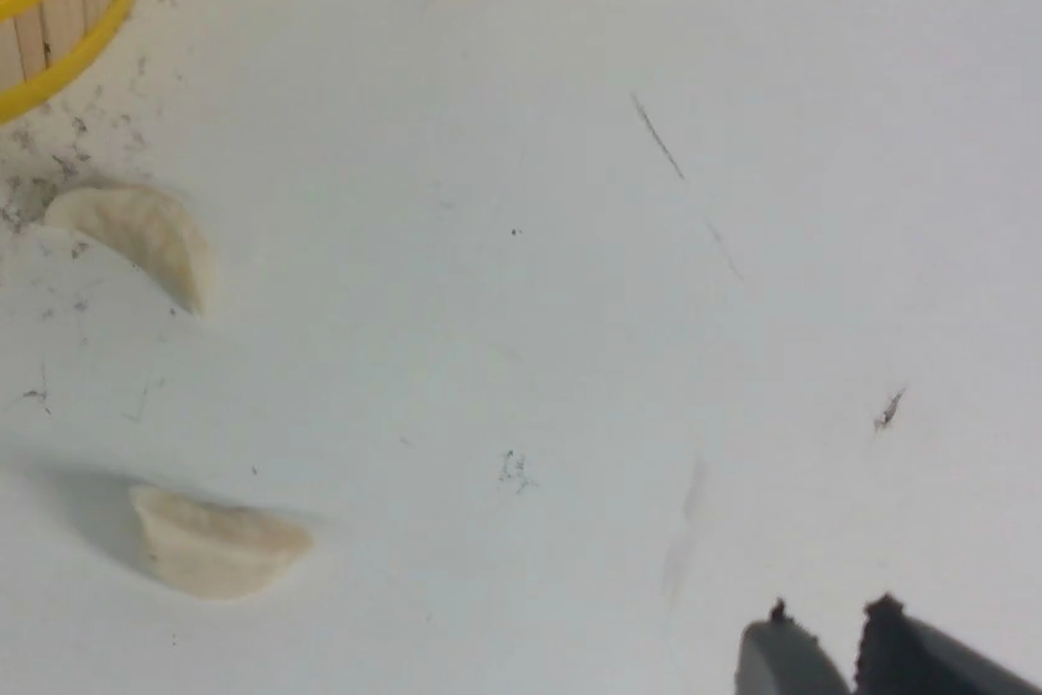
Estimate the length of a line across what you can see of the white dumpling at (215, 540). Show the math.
Actual size ≈ 2.9 cm
Opposite edges: (203, 598), (223, 507)
Size in the image = √((223 − 203)² + (598 − 507)²) = 93 px
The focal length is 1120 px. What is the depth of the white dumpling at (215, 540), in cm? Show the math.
Distance = focal length × actual size / size in the image = 1120 × 2.9 / 93 = 34.9 cm
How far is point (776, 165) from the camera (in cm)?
45.6
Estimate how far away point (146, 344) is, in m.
0.378
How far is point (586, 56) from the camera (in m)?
0.452
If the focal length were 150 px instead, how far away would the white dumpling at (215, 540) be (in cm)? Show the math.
Distance = focal length × actual size / size in the image = 150 × 2.9 / 93 = 4.7 cm
